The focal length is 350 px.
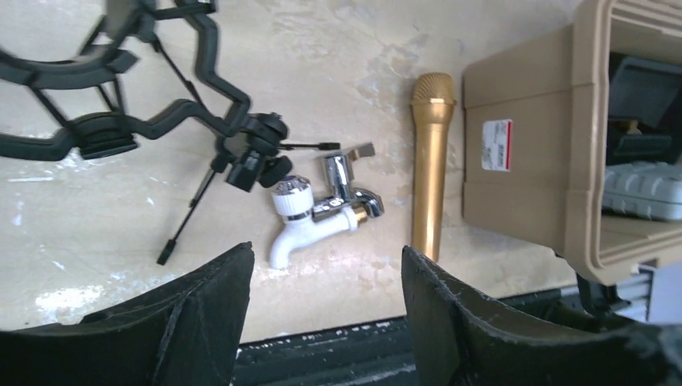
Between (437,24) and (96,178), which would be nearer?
(96,178)

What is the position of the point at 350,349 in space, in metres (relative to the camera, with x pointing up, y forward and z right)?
(-0.175, 0.393, 0.004)

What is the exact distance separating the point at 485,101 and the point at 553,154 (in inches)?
4.37

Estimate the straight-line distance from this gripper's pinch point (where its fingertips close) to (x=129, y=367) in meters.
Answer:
0.092

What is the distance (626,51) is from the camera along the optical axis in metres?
0.369

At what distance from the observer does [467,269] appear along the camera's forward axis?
465 mm

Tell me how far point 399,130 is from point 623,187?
11.52 inches

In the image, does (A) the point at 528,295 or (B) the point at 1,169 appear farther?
(A) the point at 528,295

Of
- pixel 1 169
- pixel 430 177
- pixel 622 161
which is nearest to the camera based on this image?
pixel 1 169

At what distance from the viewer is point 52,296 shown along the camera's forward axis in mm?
275

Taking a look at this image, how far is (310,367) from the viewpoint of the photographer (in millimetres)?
373

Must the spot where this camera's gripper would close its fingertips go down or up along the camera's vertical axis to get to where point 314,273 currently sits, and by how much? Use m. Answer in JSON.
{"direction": "down", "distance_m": 0.058}

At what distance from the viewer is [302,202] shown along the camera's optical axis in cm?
32.1

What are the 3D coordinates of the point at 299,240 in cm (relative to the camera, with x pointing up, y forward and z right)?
(-4.4, 33.7, -4.6)

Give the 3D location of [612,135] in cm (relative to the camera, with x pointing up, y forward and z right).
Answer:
(7.8, 44.0, 34.3)

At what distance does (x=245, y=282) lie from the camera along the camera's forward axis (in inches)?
5.34

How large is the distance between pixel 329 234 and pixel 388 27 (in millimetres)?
238

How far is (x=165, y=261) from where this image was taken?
302 millimetres

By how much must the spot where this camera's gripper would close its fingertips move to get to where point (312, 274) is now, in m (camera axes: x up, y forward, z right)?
(-0.060, 0.221, -0.028)

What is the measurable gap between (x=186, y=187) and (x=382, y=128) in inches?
8.39

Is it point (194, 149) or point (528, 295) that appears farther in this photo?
point (528, 295)

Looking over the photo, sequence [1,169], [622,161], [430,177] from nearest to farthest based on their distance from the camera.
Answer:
1. [1,169]
2. [430,177]
3. [622,161]

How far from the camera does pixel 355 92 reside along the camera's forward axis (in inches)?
14.66

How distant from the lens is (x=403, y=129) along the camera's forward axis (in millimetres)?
403

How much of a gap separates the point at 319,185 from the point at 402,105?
0.136 meters

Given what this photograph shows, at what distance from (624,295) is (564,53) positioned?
553mm

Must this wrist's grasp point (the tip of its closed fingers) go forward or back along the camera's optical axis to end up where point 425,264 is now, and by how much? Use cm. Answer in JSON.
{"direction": "back", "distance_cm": 3.2}
